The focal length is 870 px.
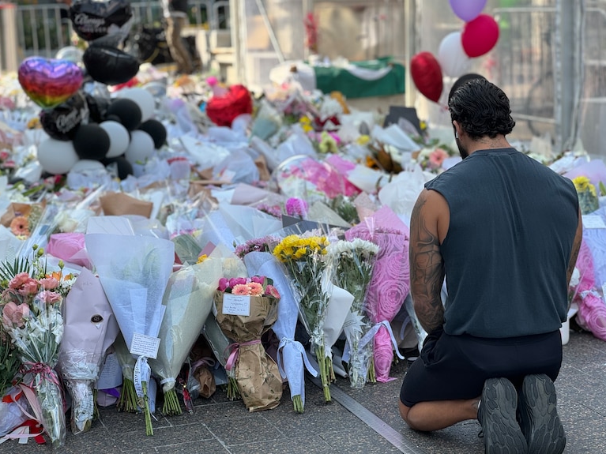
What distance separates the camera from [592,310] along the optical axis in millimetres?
4153

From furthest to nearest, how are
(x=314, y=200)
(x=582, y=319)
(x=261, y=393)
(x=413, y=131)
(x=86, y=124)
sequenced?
(x=413, y=131) > (x=86, y=124) > (x=314, y=200) > (x=582, y=319) > (x=261, y=393)

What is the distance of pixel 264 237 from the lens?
384cm

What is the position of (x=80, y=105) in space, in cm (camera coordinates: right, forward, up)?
(-161, 635, 88)

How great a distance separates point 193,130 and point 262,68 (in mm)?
5804

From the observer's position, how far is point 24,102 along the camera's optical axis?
33.1 ft

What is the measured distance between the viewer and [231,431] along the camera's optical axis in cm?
324

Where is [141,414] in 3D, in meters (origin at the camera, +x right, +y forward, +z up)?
(-0.64, 3.44, -0.74)

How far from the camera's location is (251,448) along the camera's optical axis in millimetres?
3093

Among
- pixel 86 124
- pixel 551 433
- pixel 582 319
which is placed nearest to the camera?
pixel 551 433

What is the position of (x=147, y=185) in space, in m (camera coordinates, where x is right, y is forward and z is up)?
(-1.12, 6.30, 0.30)

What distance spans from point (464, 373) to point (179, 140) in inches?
213

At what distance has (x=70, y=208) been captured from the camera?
524 cm

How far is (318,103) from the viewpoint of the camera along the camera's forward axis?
9.31 m

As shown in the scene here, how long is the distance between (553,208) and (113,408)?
1.90 m

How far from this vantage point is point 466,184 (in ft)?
9.22

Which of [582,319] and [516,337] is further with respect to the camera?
[582,319]

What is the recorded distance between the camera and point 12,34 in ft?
60.6

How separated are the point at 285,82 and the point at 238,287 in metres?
7.46

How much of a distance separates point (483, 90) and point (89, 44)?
14.1ft

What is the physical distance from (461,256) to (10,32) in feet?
57.5

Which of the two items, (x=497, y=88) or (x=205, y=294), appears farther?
(x=205, y=294)

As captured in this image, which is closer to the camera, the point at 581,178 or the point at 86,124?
the point at 581,178
